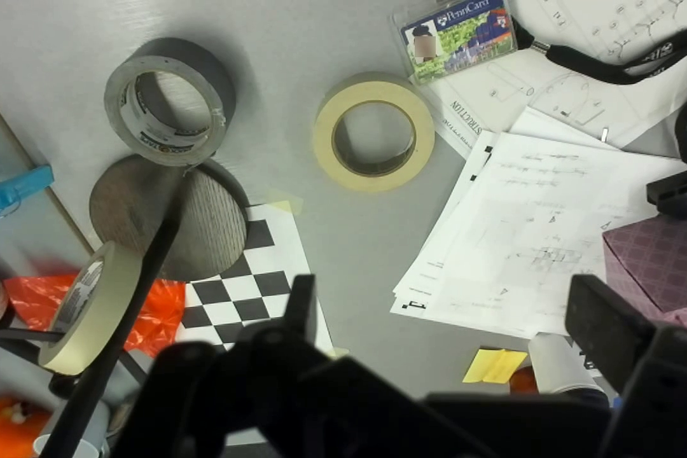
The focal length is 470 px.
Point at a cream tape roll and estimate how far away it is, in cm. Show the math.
Location: (100, 293)
Edge pixels: (60, 373), (123, 246)
Span in pixels = sqrt((123 - 60)**2 + (373 - 246)**2) = 142 px
True span ~ 11.0 cm
Depth = focal length * true span / span in pixels = 470 * 11.0 / 142 = 36.4 cm
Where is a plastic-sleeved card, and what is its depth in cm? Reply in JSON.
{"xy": [462, 35], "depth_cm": 40.2}
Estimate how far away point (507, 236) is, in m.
0.558
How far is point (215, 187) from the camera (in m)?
0.495
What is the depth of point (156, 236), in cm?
49.7
